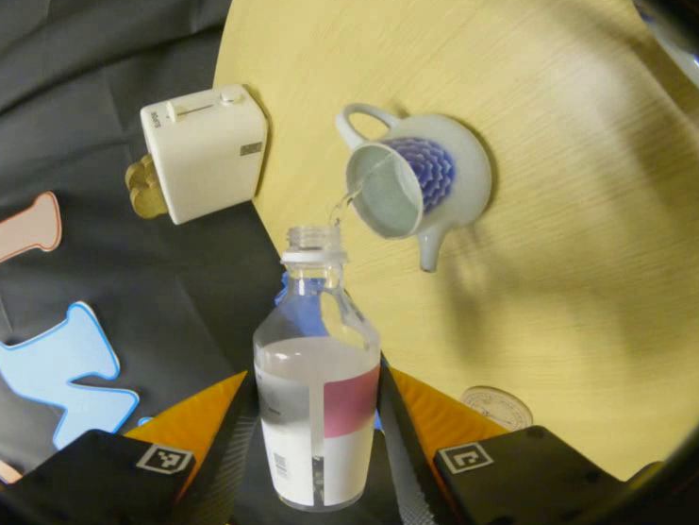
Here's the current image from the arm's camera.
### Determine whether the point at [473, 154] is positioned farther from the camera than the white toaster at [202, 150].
no

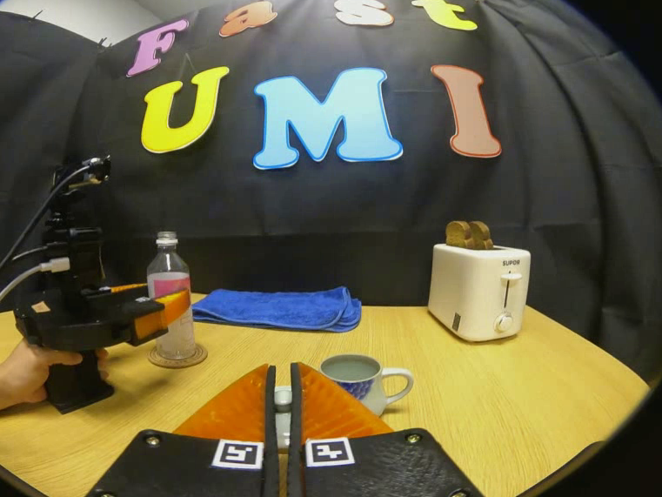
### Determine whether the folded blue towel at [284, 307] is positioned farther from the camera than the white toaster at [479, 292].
yes

